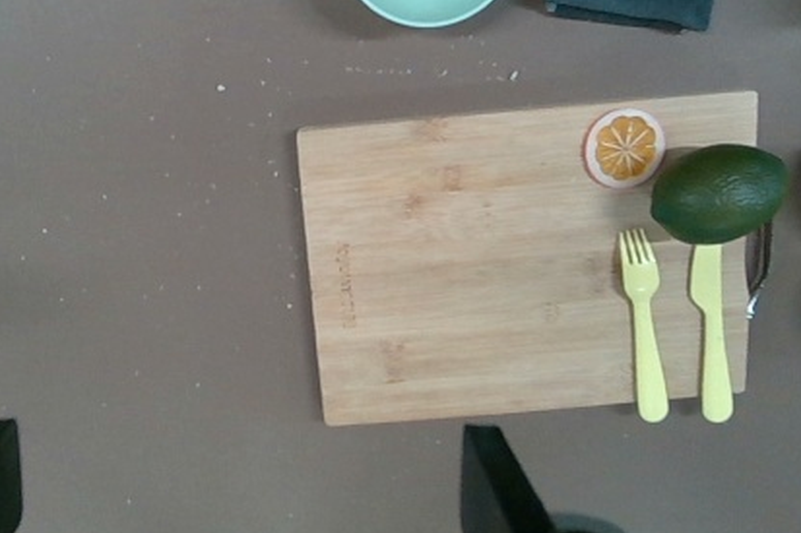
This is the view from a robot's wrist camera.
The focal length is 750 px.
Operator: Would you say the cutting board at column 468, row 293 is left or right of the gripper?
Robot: Right.
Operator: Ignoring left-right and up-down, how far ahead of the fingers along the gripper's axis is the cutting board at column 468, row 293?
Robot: 38.9 centimeters ahead.
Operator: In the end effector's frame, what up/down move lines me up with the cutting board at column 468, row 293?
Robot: Move 7.8 centimeters down.
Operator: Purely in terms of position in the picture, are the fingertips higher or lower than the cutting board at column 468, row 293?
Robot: The fingertips are lower in the picture.
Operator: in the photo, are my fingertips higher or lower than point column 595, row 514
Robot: In the photo, the fingertips appear higher than point column 595, row 514.
